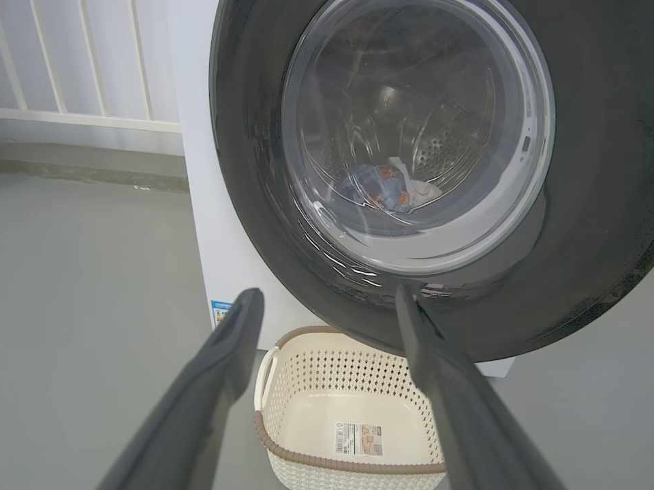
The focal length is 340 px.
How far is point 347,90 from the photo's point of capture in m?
0.443

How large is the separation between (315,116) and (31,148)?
58.31 inches

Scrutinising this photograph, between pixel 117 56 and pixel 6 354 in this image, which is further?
pixel 117 56

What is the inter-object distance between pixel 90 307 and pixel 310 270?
0.574 meters

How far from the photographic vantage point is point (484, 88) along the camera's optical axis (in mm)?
407

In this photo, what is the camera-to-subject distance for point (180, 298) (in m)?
0.789

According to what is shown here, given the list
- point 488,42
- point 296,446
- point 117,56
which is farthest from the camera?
point 117,56

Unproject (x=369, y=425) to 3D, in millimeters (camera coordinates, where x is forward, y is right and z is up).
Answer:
(554, 70, -299)

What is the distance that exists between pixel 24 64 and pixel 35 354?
45.13 inches

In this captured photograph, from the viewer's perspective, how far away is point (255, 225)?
1.550ft

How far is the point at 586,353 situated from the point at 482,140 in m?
0.609

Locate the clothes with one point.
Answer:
(384, 191)

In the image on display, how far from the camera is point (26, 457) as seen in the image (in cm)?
47.5

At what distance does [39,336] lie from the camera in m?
0.665

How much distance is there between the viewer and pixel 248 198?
1.502ft

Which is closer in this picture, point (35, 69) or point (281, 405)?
point (281, 405)

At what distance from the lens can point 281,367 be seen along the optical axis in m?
0.522

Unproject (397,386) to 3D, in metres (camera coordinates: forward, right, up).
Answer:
(0.590, 0.125, -0.251)
